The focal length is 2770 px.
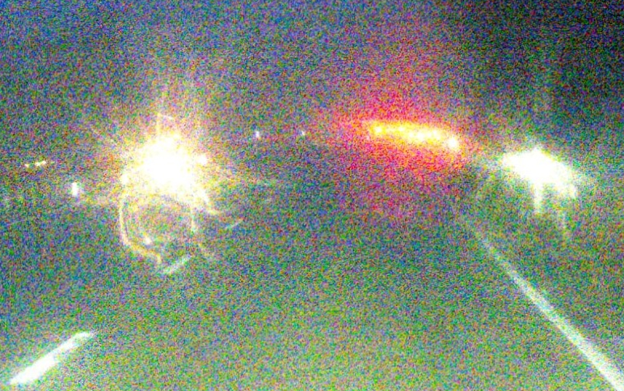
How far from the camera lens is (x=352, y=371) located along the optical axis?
17116mm

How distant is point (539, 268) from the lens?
2817 centimetres

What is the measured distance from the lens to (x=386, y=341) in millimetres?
19046

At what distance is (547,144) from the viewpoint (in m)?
38.4

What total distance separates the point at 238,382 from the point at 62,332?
3816 mm

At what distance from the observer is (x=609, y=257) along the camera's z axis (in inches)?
1115

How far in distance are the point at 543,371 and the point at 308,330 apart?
339 centimetres

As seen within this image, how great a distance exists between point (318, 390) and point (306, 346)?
3167mm

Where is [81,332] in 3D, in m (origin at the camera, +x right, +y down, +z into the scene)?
(-1.65, 0.97, 19.90)

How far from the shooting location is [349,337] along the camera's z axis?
63.1 feet

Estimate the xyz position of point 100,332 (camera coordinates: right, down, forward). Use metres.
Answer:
(-1.51, 0.97, 19.80)

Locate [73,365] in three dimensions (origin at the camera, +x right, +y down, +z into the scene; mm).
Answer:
(-1517, 1071, 17608)

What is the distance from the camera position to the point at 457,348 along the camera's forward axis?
18861 mm

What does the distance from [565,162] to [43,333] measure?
19925mm

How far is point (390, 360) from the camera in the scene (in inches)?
692

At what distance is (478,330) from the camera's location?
66.0ft

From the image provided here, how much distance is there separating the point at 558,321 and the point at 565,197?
17.9 m
